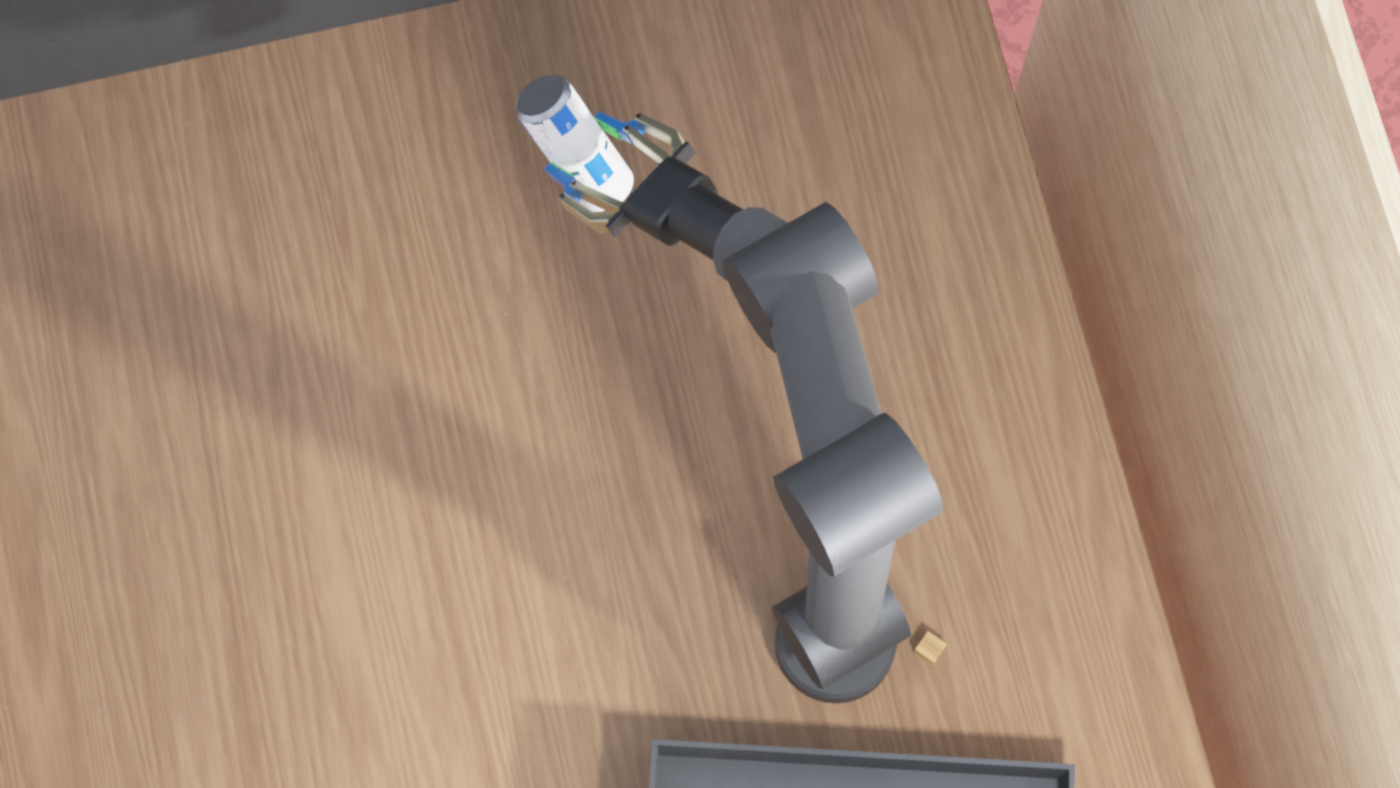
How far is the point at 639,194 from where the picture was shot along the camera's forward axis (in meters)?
2.09

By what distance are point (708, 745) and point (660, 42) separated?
0.72 metres

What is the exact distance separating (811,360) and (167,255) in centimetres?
84.0

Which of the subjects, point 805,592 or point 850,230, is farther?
point 805,592

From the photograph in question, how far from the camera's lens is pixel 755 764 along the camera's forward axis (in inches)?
90.92

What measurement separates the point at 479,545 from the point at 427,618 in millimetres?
85

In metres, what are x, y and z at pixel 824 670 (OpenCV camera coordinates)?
(0.109, 0.243, 2.190)

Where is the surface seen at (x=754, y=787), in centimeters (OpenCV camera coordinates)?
(5.0, 36.3, 230.4)

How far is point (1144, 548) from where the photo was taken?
2367 millimetres

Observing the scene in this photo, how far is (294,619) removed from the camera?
7.710 ft

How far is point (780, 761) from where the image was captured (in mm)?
2303

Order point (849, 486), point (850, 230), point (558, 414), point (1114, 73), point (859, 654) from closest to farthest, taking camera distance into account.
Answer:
point (849, 486) < point (850, 230) < point (859, 654) < point (558, 414) < point (1114, 73)

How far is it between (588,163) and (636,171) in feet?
1.00

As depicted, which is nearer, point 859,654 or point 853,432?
point 853,432

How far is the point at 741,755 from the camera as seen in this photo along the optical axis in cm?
227.8

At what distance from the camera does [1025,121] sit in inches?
124.84

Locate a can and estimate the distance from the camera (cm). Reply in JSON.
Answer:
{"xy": [572, 137], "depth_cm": 214.3}

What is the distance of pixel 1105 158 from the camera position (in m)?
2.80
